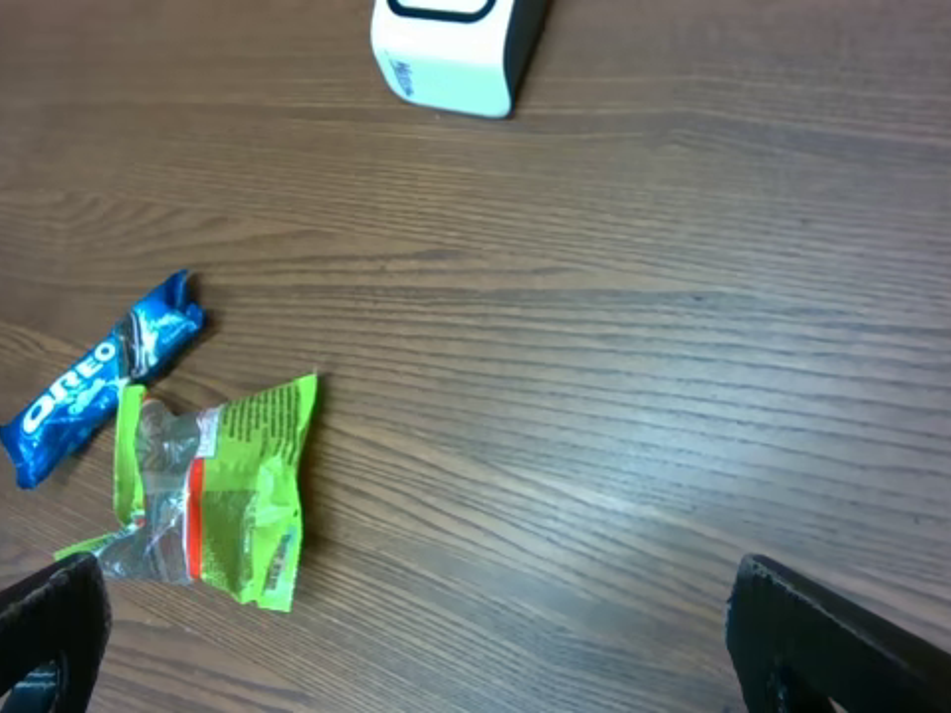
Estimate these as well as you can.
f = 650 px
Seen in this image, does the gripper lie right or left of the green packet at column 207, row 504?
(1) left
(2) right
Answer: (2) right
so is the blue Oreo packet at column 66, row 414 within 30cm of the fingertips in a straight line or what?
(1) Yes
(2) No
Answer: (2) No
